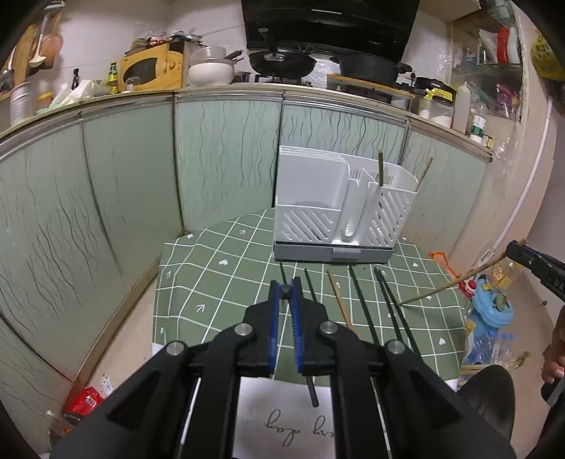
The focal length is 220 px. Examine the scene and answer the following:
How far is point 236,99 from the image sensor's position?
2.151 feet

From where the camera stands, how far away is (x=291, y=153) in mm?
311

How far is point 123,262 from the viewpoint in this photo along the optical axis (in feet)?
2.030

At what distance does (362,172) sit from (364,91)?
2.481 feet

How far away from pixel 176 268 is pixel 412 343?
1.328 feet

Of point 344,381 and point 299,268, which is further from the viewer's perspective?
point 299,268

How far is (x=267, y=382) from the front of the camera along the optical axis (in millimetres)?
209

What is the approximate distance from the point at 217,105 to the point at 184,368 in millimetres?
838

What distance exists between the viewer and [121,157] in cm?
51.9

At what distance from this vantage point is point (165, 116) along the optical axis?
671 millimetres

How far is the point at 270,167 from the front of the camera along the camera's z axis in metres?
0.786

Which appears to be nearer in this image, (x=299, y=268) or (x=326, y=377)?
(x=326, y=377)

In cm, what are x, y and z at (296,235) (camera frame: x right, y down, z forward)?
(2.3, 0.1, 36.2)

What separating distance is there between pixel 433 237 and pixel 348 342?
0.979m

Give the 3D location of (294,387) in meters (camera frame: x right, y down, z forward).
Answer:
(0.013, 0.176, 0.206)

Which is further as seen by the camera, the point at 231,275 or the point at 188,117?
the point at 188,117

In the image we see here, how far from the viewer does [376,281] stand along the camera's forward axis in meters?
0.363
